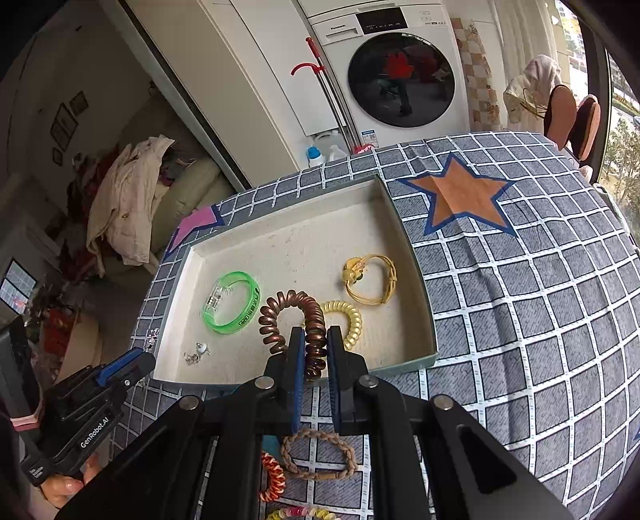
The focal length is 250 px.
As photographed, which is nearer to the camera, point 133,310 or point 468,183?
point 468,183

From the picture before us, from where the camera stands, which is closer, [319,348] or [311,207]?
[319,348]

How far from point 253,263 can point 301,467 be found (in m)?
0.235

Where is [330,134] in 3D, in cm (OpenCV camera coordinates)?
(9.1, -73.4, 115.1)

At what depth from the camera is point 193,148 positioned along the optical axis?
1.032 m

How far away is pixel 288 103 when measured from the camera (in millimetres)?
1010

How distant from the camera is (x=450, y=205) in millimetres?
239

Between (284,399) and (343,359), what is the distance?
0.094ft

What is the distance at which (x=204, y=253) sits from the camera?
0.355 m

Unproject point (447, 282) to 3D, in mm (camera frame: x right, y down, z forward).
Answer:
(118, 8, 194)

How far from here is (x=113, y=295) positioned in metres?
1.280

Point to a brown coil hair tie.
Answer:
[296, 320]

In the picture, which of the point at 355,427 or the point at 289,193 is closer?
the point at 355,427

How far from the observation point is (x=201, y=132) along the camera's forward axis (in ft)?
2.887

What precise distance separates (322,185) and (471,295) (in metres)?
0.257

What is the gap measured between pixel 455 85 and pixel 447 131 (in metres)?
0.258

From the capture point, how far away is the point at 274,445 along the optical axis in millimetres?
169

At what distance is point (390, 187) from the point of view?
0.293 meters
